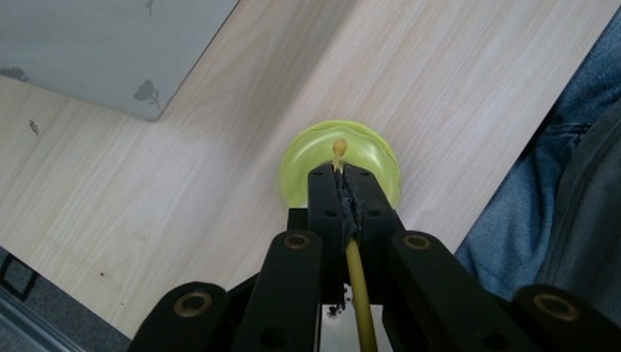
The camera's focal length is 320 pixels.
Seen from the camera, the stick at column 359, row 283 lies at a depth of 7.7 cm.
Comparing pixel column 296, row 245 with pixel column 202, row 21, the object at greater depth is pixel column 202, row 21.
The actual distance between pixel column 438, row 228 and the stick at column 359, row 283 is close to 21.7 cm.
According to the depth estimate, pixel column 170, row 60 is 24.7 cm from the camera.
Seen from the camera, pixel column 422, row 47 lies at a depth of 27.1 cm.
